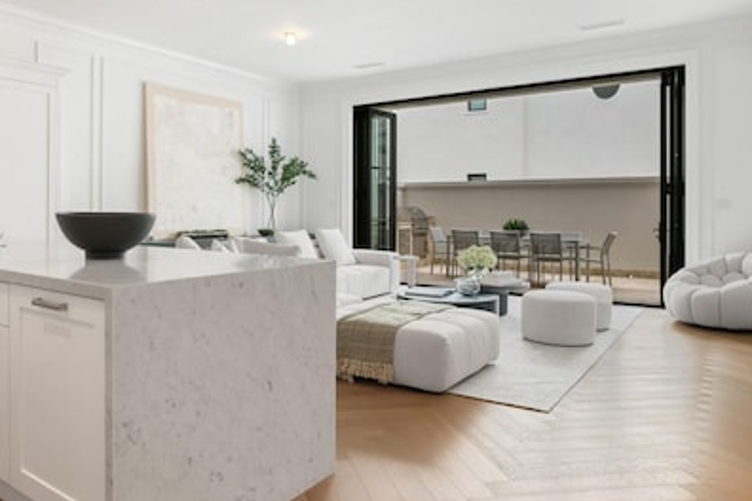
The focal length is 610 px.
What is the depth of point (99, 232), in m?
2.213
